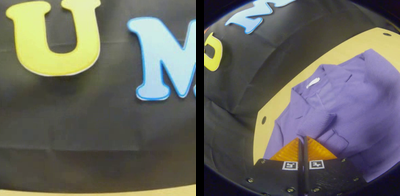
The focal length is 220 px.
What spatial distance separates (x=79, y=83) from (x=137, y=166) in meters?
0.43

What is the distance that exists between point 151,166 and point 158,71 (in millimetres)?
400

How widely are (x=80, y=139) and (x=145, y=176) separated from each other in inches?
12.92

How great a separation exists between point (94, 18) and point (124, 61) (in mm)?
223

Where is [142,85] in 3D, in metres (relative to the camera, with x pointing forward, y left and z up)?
(0.823, -0.175, 0.054)

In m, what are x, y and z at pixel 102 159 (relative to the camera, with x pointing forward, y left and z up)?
(0.809, -0.030, -0.260)

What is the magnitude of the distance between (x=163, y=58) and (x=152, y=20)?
0.565 feet

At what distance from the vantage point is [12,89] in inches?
32.06

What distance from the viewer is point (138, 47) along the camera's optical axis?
828mm

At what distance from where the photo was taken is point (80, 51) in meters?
0.83

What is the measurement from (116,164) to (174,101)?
0.35m

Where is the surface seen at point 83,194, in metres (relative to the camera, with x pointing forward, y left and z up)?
(0.774, 0.025, -0.415)

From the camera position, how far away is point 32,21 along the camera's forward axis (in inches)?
32.39

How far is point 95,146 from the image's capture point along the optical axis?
2.663ft

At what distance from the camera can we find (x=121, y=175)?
0.82 metres

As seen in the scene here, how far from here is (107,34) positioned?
2.712 ft

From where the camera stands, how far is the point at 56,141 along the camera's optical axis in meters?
0.81

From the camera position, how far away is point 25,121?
31.96 inches
